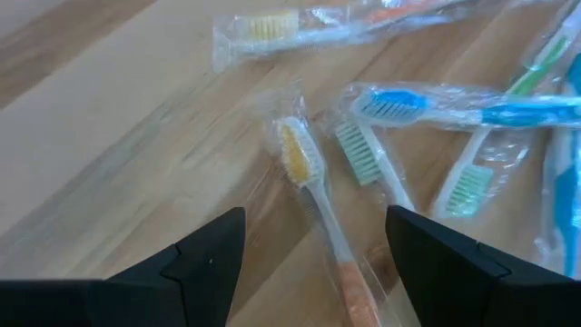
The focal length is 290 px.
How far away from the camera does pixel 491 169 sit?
0.140 m

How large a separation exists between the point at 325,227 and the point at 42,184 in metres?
0.115

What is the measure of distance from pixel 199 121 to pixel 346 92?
0.070m

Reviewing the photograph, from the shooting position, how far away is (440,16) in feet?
0.519

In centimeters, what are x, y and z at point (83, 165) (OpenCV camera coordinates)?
(-8.5, 0.0, 11.9)

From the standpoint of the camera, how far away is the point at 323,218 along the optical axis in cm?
12.6

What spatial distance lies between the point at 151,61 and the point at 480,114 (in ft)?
0.509

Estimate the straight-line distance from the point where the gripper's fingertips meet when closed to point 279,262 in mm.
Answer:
28

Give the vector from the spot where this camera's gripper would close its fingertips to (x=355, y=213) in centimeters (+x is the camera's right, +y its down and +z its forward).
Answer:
(1.7, 0.2, 1.9)

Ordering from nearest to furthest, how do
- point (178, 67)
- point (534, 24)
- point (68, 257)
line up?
1. point (68, 257)
2. point (178, 67)
3. point (534, 24)

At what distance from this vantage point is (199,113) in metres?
0.130

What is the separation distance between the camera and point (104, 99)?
0.126m

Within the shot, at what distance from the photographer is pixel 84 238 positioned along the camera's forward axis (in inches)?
4.45

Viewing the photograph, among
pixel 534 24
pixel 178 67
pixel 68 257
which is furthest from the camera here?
pixel 534 24

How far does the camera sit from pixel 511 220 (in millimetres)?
137

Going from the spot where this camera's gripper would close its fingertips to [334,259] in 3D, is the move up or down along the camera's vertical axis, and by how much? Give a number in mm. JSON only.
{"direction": "down", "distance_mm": 20}

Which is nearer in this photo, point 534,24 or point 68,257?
point 68,257

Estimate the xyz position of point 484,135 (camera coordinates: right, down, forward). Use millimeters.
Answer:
(95, -15, 144)

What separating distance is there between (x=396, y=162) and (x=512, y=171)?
0.198 ft

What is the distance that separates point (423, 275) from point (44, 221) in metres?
0.137

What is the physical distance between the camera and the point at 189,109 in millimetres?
130

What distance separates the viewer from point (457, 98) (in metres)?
0.142

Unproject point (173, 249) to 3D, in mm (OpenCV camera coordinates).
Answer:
(-29, 20, 71)

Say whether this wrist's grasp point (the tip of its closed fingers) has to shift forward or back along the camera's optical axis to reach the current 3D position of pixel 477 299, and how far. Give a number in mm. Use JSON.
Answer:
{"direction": "back", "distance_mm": 47}

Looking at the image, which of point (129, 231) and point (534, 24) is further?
point (534, 24)

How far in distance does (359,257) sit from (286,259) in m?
0.031
